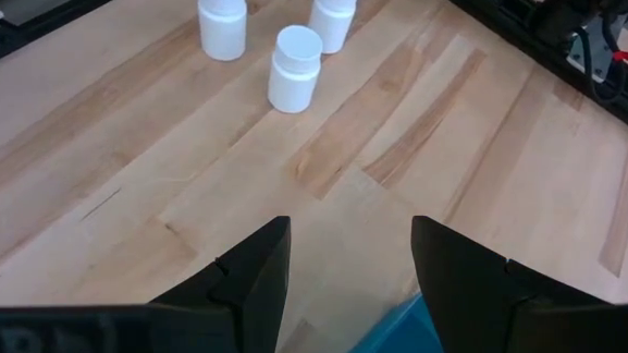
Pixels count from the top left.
Question: Please report the distance between the lens and the point at (x=323, y=101). Measure in centimeters. Roughly is fine.
Answer: Roughly 34 cm.

Question: I'd like the distance from the camera to the point at (x=574, y=77). Measure in centimeters. Roughly is fine.
Answer: Roughly 42 cm.

Question: In this picture, how far from the camera is the point at (x=284, y=157) (centimeters)? Roughly is fine.
Answer: Roughly 31 cm.

Question: With the point at (x=555, y=288) as zero, what's the depth of the point at (x=46, y=44) (centimeters)? Roughly is fine.
Answer: Roughly 25 cm.

Question: Length of the straight line joining the point at (x=574, y=77) and the point at (x=408, y=248) (centimeters)? Roughly is fine.
Answer: Roughly 32 cm.

Question: For this image, is the point at (x=148, y=26) less than 61 cm away from the camera? (Y/N)
Answer: Y.

Question: Please tell me the depth of the point at (x=408, y=248) as seen from the camera. Measure in centimeters. Roughly is fine.
Answer: Roughly 30 cm.

